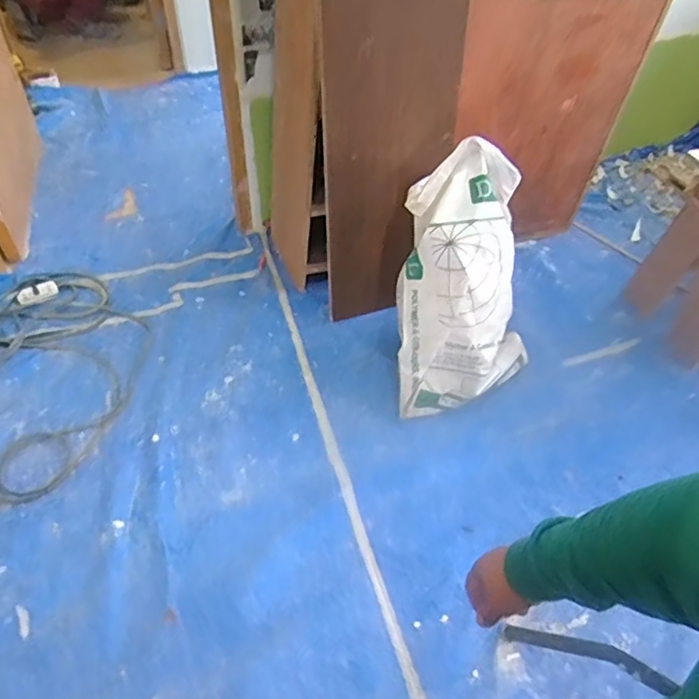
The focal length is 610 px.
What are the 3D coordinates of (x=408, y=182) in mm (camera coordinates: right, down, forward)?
(168, -478, 1733)

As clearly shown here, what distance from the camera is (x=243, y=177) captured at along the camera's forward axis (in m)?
2.149

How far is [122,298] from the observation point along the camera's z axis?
79.08 inches

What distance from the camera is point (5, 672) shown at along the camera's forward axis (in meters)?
1.282

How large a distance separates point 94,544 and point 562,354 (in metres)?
1.442

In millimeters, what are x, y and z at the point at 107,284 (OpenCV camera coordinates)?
(-823, -221, 2062)

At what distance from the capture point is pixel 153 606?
1.374 metres

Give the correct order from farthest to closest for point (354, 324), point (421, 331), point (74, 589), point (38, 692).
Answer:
point (354, 324)
point (421, 331)
point (74, 589)
point (38, 692)

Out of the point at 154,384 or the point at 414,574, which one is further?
the point at 154,384

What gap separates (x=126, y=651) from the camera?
4.284 ft

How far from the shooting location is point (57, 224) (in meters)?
2.305

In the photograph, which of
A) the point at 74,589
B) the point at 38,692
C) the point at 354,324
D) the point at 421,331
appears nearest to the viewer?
the point at 38,692

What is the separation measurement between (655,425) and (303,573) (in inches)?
45.25

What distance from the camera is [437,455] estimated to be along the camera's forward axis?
1678 mm

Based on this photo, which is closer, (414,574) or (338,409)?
(414,574)

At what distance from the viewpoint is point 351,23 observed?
141.4 cm

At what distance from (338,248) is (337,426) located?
1.755ft

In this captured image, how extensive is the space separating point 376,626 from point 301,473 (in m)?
0.433

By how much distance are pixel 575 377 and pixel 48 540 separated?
154.2cm

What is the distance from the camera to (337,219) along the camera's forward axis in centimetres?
177.5

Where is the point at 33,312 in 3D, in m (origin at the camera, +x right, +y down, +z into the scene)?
(-1.014, -0.119, 1.946)

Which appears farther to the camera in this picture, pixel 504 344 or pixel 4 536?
pixel 504 344

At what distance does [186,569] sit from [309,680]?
14.95 inches
